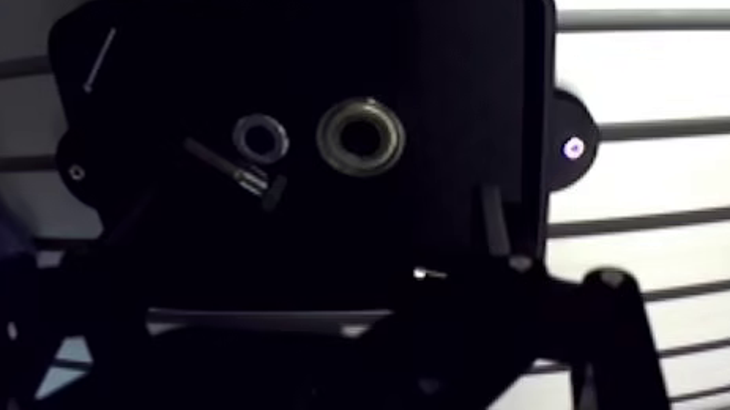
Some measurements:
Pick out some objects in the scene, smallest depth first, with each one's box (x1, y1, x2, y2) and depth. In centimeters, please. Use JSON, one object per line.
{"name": "metal washer", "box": [317, 98, 405, 177], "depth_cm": 23.3}
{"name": "metal washer", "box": [232, 114, 290, 166], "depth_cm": 24.2}

